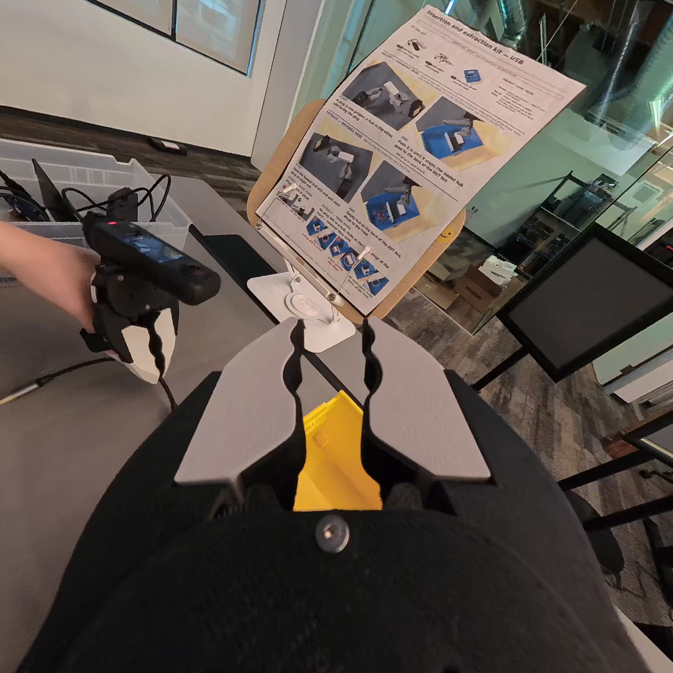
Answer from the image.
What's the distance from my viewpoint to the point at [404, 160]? About 40.7 centimeters.
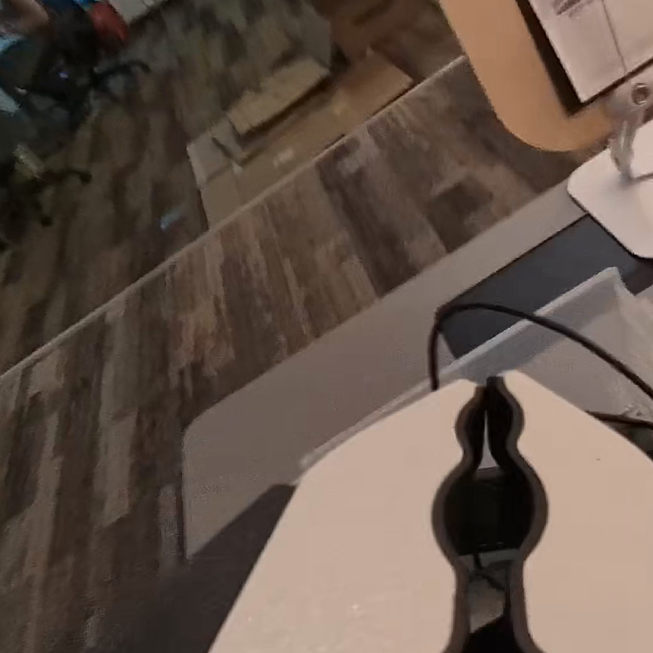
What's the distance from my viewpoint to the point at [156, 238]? About 331.7 centimeters.
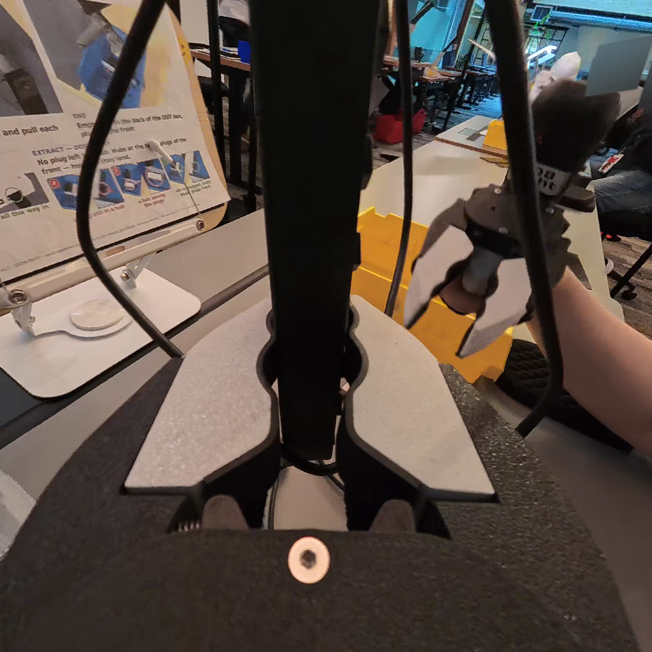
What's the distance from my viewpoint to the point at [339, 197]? About 7.1 centimeters.
